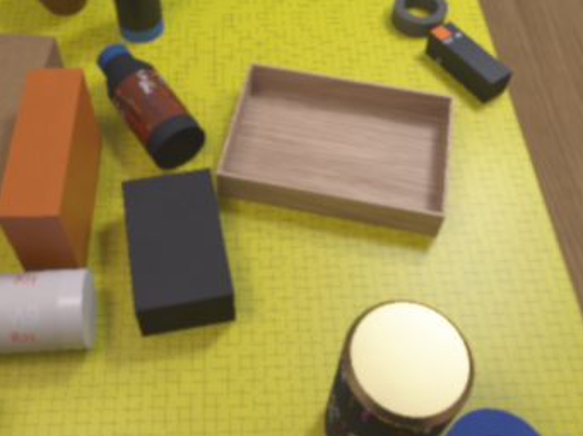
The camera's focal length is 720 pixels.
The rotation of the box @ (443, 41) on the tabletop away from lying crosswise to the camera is 54°.
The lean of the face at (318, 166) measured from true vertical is 90°.
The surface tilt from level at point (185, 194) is 0°.
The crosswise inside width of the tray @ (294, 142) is 112 mm.
